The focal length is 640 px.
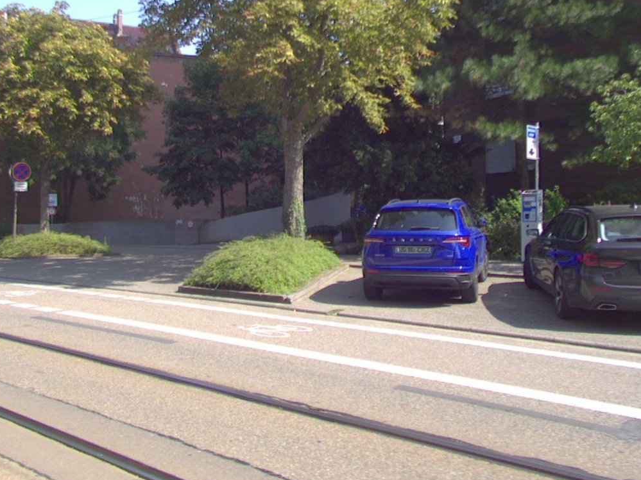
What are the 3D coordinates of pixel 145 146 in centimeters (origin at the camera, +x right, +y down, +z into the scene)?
(-1244, -649, 4463)

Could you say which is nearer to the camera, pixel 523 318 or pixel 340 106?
pixel 523 318

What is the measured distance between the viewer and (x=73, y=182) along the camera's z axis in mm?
36476

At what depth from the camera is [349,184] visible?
18.1m

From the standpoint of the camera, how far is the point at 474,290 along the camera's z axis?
984 cm

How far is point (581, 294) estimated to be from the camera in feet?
26.4

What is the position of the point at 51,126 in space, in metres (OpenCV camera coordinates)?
(-9.21, -3.77, 21.15)

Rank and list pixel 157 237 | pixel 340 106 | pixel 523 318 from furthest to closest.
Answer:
pixel 157 237 > pixel 340 106 > pixel 523 318

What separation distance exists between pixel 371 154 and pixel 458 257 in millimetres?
8376

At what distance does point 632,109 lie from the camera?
15.4 metres

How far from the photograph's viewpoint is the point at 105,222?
143ft

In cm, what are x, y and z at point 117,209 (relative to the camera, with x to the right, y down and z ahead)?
(-1419, -204, 4390)

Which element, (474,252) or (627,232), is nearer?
(627,232)

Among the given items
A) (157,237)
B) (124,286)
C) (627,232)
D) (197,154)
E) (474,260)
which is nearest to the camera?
(627,232)

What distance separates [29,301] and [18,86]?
1131 cm

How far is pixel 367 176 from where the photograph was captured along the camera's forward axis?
17663 millimetres

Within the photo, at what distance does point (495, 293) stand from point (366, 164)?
7.14 meters

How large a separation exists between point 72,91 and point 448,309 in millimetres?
17962

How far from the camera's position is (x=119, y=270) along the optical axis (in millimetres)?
16494

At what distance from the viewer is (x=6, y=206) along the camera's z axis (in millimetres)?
40624

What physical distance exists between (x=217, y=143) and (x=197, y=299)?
24147 millimetres

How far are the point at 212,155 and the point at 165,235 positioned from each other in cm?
1335
